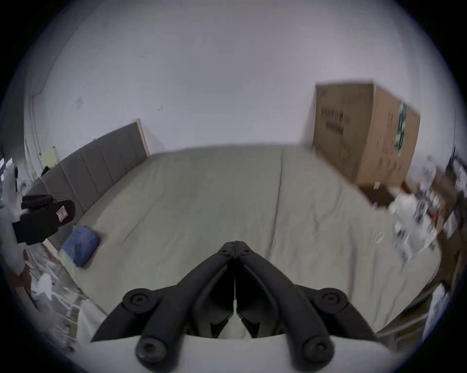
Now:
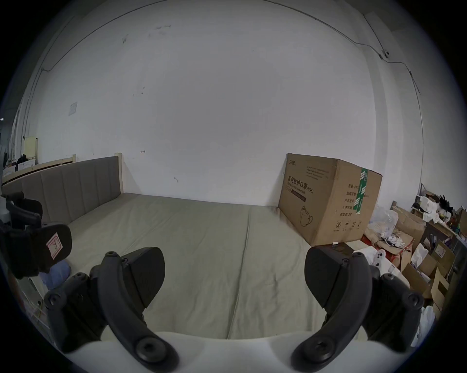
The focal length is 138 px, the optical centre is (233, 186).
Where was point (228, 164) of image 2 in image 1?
[252, 102]
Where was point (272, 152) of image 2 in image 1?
[299, 84]
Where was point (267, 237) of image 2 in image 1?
[305, 174]
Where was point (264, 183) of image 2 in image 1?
[294, 118]
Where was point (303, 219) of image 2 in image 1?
[341, 155]
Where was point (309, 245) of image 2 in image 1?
[351, 183]
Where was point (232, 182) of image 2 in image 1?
[260, 120]
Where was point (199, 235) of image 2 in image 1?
[229, 176]
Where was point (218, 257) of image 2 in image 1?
[251, 196]
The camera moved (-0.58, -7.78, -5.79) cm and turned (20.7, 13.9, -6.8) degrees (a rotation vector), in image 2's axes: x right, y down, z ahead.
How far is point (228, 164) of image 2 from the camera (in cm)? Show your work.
In image 1: (252, 102)
Lens distortion: too large to triangulate
Depth ≈ 111.6 cm
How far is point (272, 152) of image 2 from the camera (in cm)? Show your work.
In image 1: (299, 84)
Lens distortion: too large to triangulate
Depth ≈ 111.4 cm
